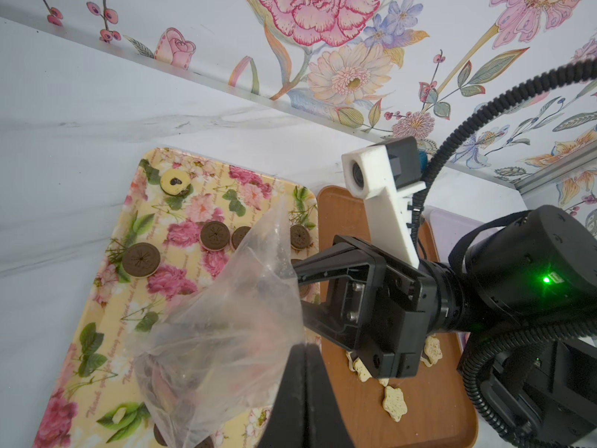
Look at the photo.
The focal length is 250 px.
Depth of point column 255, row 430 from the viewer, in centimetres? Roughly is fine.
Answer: 23
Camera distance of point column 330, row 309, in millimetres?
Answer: 191
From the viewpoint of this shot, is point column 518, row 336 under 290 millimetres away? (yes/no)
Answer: yes
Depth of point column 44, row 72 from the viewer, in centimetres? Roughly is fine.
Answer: 29
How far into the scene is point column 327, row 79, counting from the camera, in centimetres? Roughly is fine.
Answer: 42
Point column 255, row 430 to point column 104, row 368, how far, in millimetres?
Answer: 135
